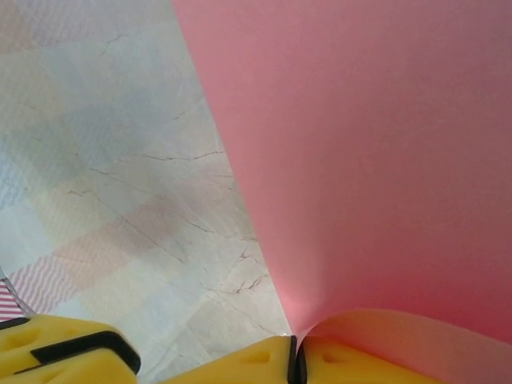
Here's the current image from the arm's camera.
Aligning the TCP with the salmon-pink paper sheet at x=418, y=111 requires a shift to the right.
